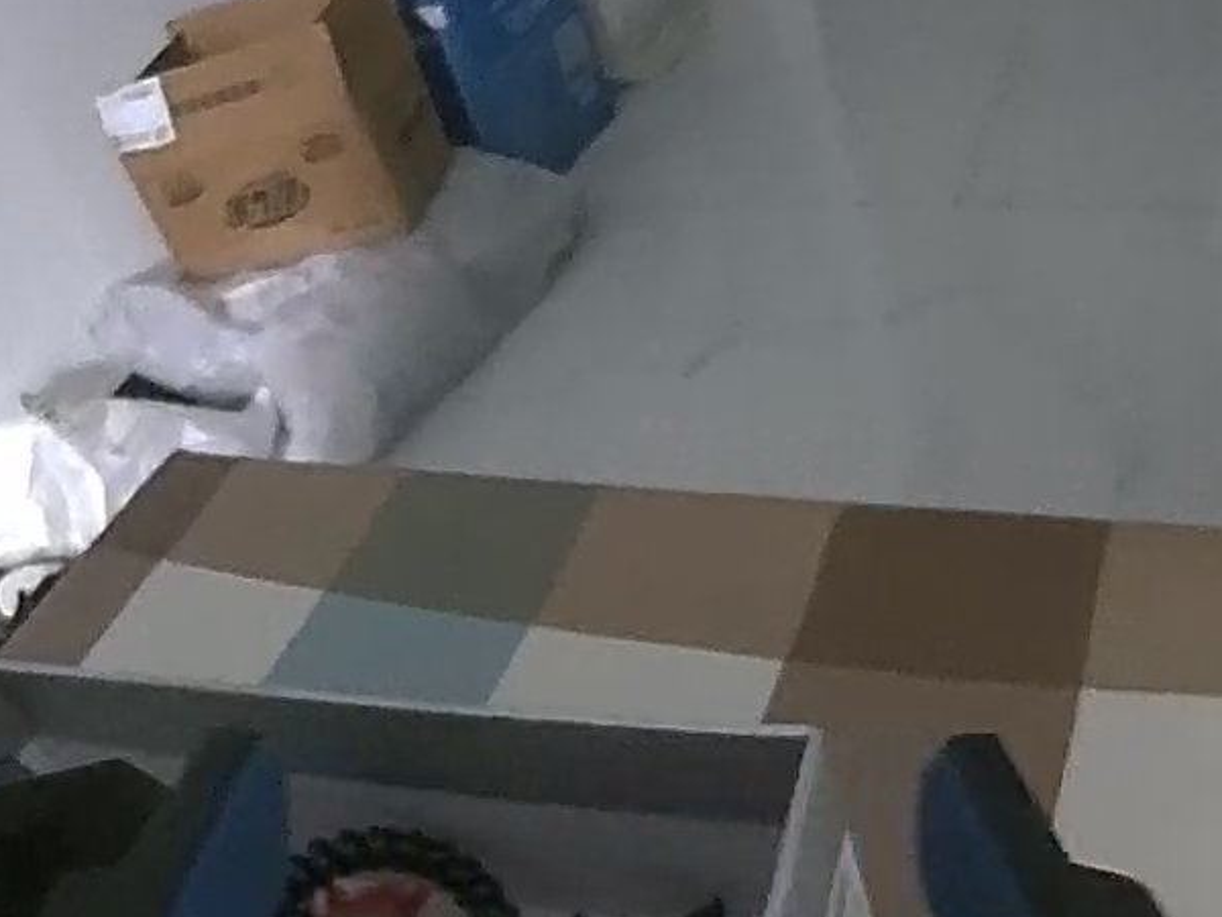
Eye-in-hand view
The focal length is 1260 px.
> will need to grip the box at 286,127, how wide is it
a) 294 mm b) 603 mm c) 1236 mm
a) 294 mm
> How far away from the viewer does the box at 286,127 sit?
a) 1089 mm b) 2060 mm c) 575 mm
a) 1089 mm
